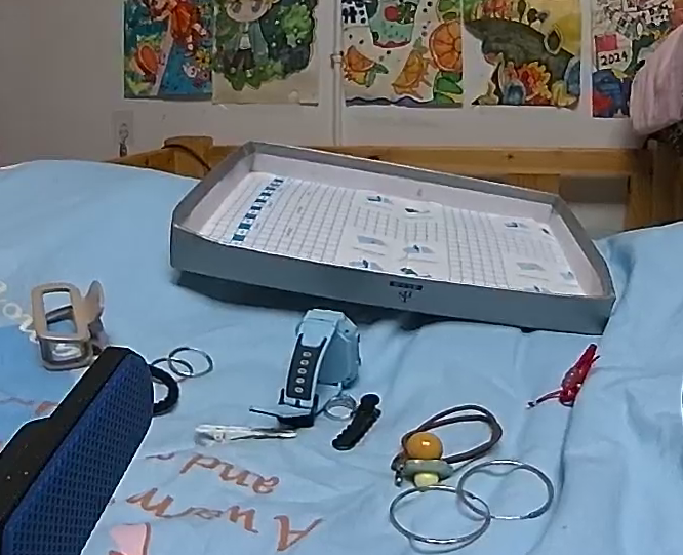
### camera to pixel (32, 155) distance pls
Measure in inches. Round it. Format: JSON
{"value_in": 62}

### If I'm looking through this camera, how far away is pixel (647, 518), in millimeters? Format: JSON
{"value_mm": 242}

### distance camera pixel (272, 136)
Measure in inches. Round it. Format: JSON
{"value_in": 56}

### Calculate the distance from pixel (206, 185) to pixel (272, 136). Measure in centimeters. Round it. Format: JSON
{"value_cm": 87}

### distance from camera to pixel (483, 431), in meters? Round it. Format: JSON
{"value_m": 0.35}

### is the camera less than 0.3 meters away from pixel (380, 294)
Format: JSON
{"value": false}

